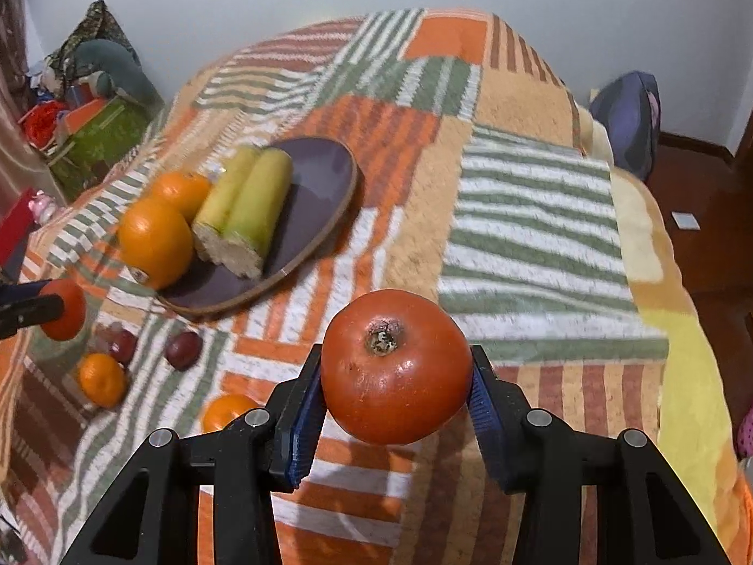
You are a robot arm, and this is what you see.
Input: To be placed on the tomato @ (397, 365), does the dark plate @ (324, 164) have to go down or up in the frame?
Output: down
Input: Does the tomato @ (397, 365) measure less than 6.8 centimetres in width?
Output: yep
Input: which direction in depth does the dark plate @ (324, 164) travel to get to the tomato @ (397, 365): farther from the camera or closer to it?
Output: closer
